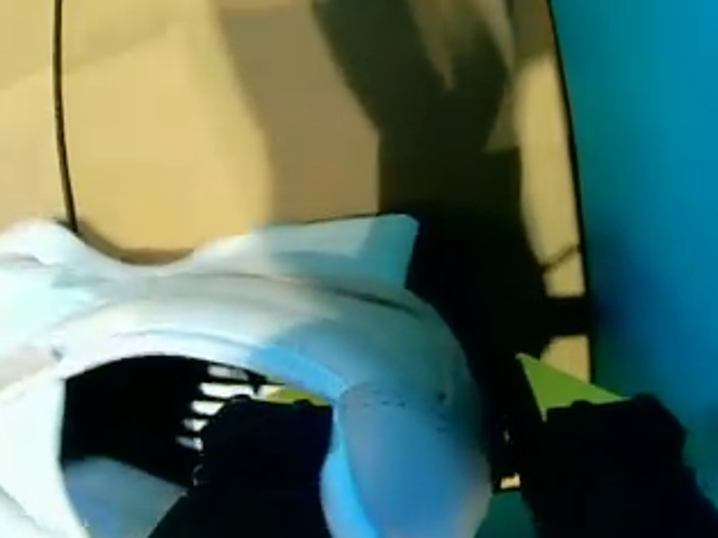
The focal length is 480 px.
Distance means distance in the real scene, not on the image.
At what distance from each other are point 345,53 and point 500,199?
74 mm

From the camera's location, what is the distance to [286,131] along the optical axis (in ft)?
0.542

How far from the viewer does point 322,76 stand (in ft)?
0.521

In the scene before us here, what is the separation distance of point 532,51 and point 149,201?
157mm

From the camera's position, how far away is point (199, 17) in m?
0.162

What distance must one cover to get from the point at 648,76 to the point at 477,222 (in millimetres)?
84

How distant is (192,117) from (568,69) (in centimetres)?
13.8

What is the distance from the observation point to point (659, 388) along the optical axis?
4.20 inches

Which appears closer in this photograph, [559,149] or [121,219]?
[559,149]

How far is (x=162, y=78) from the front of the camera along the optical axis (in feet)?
0.557

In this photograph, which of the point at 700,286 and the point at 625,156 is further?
the point at 625,156

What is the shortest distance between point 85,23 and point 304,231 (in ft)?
0.460

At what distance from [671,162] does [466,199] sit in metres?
0.083

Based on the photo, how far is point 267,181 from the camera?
6.71 inches

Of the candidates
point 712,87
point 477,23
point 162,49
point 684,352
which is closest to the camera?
point 712,87

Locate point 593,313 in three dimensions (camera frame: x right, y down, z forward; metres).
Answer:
(0.083, 0.019, 0.159)

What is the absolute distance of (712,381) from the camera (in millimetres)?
77

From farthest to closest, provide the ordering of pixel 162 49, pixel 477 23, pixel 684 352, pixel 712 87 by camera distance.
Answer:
pixel 162 49
pixel 477 23
pixel 684 352
pixel 712 87

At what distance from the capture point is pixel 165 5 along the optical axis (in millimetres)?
163

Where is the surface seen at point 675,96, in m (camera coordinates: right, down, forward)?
(0.061, -0.031, 0.074)

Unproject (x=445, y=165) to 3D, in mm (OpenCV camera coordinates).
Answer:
(29, -35, 159)

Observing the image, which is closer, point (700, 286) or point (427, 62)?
point (700, 286)

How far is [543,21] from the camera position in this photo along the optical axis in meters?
0.142
